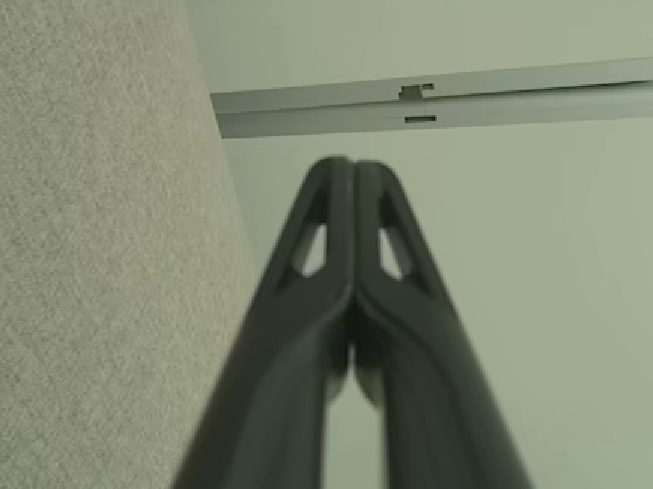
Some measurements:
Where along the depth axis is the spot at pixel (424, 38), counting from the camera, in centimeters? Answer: 70.5 centimeters
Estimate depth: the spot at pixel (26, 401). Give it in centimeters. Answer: 23.3 centimeters
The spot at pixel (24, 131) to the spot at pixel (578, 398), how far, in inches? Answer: 38.2 inches
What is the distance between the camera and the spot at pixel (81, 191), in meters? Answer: 0.265 meters
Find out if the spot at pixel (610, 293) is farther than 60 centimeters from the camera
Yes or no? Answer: Yes
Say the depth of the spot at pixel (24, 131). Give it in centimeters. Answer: 23.0 centimeters
